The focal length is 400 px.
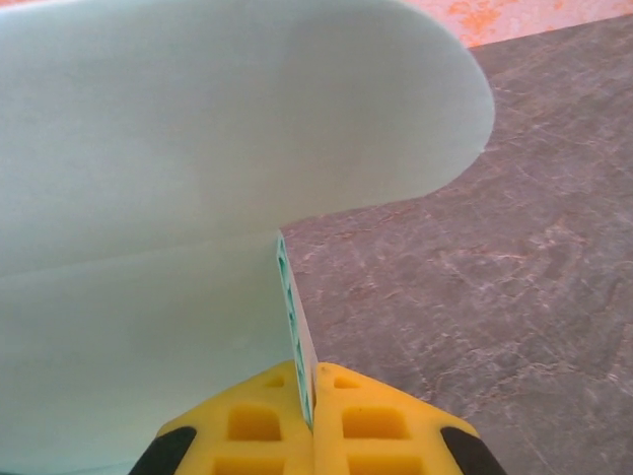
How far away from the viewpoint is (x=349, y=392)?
0.076 meters

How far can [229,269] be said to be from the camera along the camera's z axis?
0.254 feet

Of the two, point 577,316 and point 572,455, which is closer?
point 572,455

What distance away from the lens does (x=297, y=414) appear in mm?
69

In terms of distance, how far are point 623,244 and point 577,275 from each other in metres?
0.037

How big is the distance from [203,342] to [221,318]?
1.2 centimetres

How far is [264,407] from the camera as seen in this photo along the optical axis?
72 millimetres

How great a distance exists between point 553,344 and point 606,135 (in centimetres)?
17.2

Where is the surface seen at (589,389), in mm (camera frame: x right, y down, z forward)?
(128, 71, 185)

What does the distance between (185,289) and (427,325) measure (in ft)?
0.532

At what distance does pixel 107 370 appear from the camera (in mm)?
103

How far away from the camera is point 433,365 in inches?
7.89

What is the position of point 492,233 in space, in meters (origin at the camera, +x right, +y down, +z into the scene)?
(0.108, -0.002, 0.242)

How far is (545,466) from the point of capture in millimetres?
170

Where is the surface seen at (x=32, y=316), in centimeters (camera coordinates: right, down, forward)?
(-6.0, 1.7, 8.3)

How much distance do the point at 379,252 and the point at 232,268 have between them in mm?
176

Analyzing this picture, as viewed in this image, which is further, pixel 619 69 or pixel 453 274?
pixel 619 69

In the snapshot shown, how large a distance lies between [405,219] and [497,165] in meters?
0.080

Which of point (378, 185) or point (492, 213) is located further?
point (492, 213)

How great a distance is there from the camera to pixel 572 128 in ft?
0.937

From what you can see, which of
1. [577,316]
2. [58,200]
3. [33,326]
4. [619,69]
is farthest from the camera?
[619,69]

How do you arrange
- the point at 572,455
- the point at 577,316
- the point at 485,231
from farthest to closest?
the point at 485,231 → the point at 577,316 → the point at 572,455

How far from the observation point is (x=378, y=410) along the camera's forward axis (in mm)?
71
